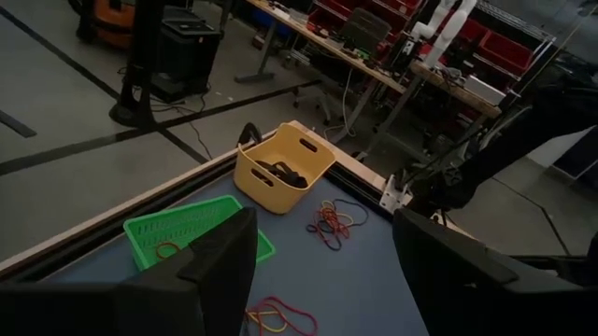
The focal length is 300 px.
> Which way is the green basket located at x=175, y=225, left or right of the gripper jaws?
Left
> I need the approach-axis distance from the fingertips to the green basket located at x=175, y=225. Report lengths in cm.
25 cm
